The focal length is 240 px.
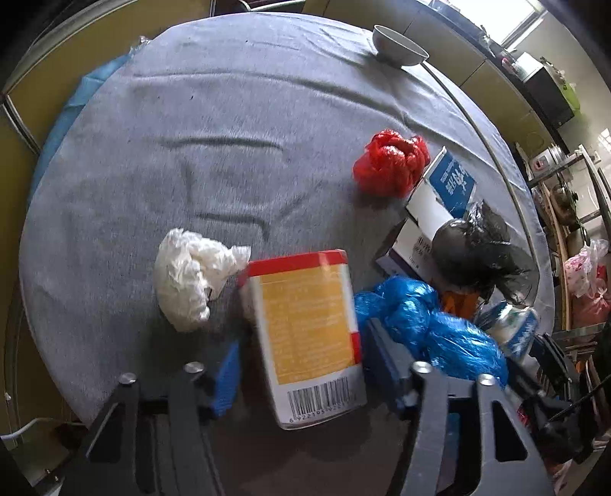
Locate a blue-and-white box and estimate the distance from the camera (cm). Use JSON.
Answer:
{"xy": [447, 191], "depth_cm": 16.4}

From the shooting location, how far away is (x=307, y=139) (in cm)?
18.5

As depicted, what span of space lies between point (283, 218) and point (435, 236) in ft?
0.37

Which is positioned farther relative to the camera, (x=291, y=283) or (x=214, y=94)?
(x=214, y=94)

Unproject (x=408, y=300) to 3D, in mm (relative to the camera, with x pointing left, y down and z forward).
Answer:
(-53, 20, 112)

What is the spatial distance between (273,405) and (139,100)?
28.5 cm

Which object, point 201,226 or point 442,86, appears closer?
point 201,226

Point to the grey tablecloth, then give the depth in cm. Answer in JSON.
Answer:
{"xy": [191, 134], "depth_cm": 15.8}

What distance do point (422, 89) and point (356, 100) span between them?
208 millimetres

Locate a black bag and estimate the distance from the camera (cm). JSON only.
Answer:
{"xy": [477, 252], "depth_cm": 11.9}

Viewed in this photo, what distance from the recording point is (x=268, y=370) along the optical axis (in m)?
0.09

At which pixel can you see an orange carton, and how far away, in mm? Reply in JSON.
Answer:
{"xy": [309, 305], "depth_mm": 101}

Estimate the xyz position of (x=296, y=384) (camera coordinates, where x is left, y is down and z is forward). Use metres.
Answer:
(0.003, 0.053, 0.092)

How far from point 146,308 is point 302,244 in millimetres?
113

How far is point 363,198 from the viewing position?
0.18 metres

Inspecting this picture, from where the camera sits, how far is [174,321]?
0.343 feet

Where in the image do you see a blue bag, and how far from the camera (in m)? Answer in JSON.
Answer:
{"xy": [424, 324], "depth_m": 0.104}

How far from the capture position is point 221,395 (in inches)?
2.90

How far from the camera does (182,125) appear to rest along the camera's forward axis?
6.20 inches

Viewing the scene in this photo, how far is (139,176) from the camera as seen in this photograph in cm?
13.8

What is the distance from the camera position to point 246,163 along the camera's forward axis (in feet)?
0.54

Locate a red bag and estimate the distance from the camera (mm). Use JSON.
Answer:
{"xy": [390, 164], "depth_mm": 151}

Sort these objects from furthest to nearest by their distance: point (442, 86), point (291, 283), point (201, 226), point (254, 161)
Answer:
1. point (442, 86)
2. point (254, 161)
3. point (201, 226)
4. point (291, 283)
